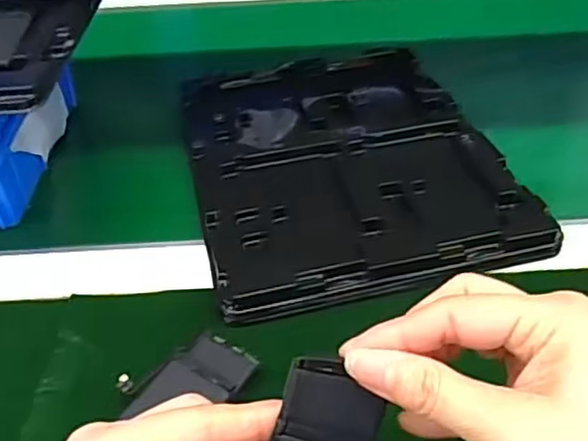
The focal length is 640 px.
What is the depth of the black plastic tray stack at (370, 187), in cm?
48.1
